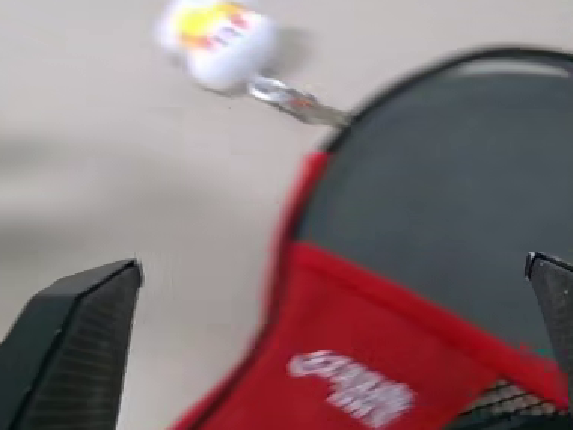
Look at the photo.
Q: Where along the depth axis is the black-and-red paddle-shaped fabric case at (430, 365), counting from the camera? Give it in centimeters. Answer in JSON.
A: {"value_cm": 18.5}
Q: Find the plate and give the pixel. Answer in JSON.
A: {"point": null}
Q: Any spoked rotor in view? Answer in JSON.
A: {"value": false}
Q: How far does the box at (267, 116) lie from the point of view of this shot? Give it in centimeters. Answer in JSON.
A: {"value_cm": null}
